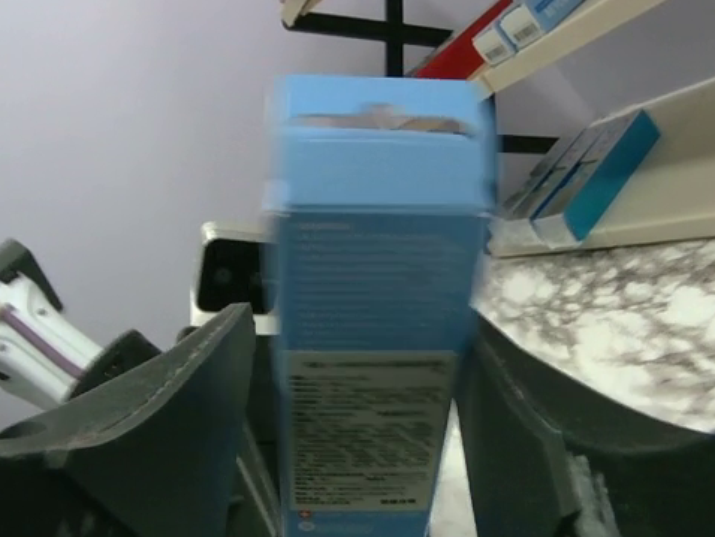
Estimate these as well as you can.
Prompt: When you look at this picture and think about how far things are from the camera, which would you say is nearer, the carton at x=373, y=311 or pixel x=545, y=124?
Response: The carton at x=373, y=311

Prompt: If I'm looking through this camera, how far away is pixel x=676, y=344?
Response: About 0.448 m

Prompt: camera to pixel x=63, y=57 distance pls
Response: About 0.770 m

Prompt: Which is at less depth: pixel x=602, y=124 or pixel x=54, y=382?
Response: Pixel x=54, y=382

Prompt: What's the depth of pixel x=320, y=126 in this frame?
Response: About 0.106 m

